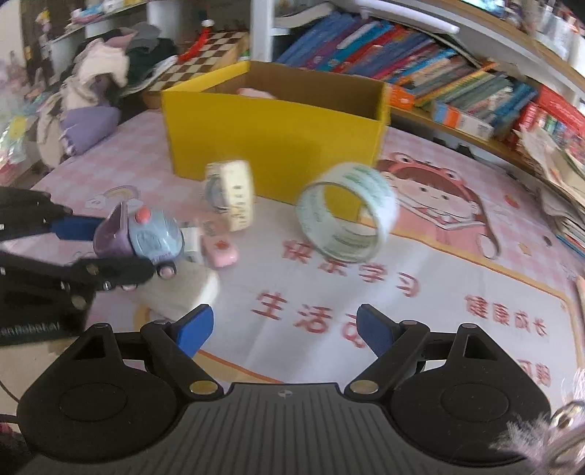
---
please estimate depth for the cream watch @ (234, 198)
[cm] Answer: That's 20 cm.
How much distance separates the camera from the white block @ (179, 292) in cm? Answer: Close to 19 cm.
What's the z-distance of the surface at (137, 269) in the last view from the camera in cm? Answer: Somewhere near 15 cm.
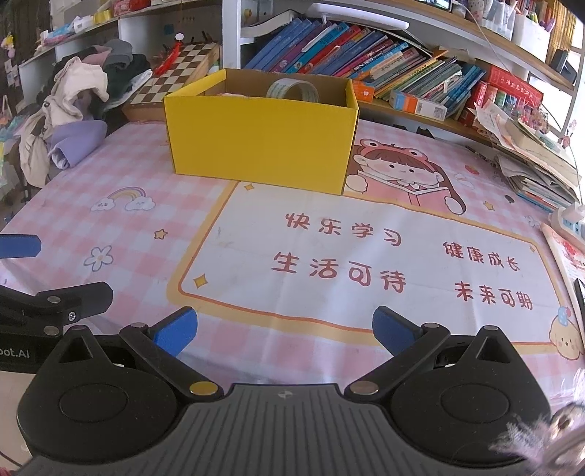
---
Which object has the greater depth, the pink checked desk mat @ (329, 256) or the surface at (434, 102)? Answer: The surface at (434, 102) is further away.
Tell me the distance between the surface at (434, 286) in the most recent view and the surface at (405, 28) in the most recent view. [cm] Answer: ~54 cm
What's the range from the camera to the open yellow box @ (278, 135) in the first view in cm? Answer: The camera is 24 cm from the open yellow box @ (278, 135) in the first view.
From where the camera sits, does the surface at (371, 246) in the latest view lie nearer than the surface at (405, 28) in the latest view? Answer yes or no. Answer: yes
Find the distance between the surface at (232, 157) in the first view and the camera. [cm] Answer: It's about 28 cm away.
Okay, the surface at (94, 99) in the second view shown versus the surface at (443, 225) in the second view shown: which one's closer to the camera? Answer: The surface at (443, 225) in the second view shown is closer.
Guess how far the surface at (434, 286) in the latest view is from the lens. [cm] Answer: Approximately 25 cm.
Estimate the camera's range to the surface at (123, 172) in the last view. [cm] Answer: Somewhere near 37 cm.
